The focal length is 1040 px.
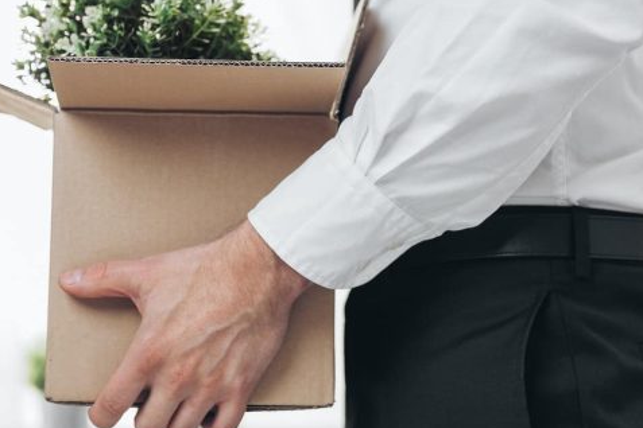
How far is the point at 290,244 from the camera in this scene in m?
0.68

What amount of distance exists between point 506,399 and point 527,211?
13cm

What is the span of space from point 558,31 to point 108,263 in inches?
12.8

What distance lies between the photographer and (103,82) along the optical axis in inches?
26.1

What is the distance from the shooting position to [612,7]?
646 millimetres

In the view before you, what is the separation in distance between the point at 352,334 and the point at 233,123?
213 mm

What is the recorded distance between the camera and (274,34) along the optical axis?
1853 mm

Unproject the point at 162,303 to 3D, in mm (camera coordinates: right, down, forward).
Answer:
(-106, 60, 688)

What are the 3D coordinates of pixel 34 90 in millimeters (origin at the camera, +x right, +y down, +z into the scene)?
(-239, -103, 848)

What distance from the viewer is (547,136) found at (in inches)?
26.8

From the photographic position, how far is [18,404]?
1.79 meters

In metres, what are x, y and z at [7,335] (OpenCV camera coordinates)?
(-0.56, 0.22, 1.81)

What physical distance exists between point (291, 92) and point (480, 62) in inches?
5.1

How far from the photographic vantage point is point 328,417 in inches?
77.2

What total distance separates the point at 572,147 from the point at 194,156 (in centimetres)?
26

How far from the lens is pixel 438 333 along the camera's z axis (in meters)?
0.76

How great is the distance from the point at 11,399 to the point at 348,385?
110 centimetres

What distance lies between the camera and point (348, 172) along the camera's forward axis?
67 centimetres
